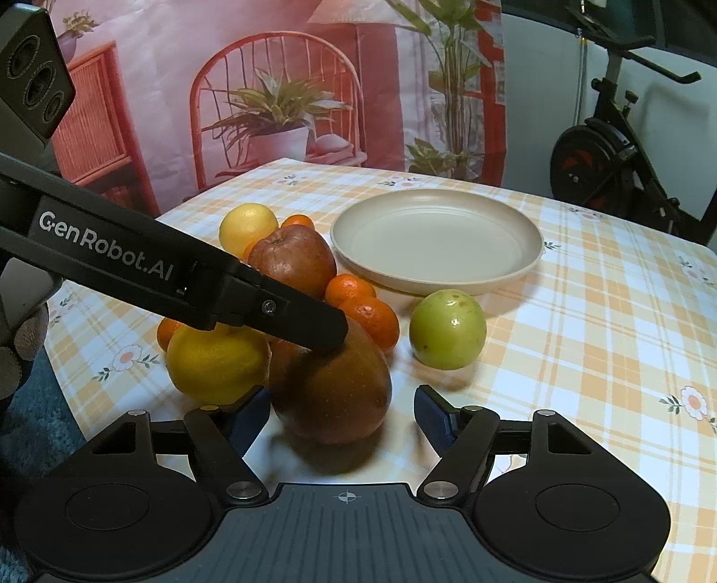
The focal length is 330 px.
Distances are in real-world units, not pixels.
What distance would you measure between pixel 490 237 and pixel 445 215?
0.203ft

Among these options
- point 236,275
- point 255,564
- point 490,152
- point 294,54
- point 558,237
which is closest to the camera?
point 255,564

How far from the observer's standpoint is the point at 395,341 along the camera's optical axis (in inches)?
7.79

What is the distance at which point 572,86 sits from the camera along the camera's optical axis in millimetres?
1011

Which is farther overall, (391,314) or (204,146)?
(204,146)

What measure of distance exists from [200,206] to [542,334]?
0.515 m

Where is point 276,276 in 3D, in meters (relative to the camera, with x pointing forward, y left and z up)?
(0.222, 0.045, 0.025)

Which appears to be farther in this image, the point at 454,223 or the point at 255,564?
the point at 454,223

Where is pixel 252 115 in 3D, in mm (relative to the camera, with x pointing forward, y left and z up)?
(641, 207, 447)

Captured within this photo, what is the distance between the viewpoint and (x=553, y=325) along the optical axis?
0.211 metres

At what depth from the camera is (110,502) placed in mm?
44

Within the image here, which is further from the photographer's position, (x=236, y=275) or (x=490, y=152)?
(x=490, y=152)

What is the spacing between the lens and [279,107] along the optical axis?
2.138 feet

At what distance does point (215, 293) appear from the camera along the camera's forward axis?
0.249 feet

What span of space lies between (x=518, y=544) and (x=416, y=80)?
948mm

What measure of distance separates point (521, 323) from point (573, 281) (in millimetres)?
90

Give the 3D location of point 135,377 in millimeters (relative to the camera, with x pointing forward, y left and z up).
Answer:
(218, 160, -49)

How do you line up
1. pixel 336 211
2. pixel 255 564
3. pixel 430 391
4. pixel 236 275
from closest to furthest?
pixel 255 564 < pixel 236 275 < pixel 430 391 < pixel 336 211

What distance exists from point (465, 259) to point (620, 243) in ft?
0.747

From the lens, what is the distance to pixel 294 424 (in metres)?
0.133

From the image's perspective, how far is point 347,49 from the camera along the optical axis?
24.02 inches

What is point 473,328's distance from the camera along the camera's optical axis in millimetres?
172

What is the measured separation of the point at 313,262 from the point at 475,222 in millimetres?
203
